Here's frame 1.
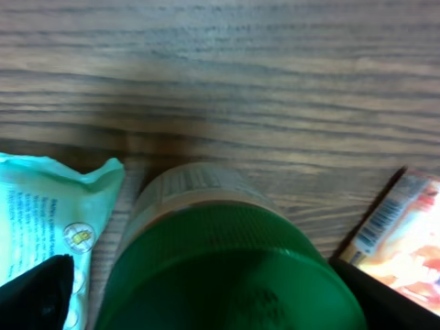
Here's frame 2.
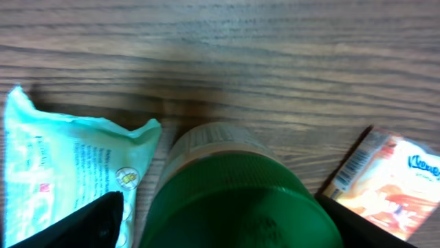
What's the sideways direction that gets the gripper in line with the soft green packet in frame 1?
left
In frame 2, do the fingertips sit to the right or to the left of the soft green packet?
right
